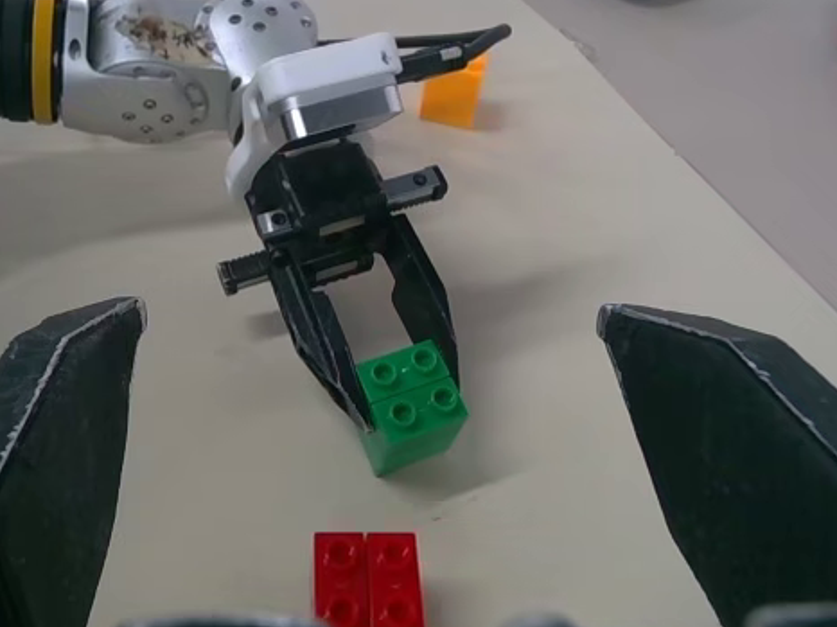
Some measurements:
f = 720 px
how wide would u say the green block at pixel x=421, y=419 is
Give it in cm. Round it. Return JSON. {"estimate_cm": 4}
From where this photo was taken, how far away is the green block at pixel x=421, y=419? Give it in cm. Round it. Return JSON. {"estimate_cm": 24}
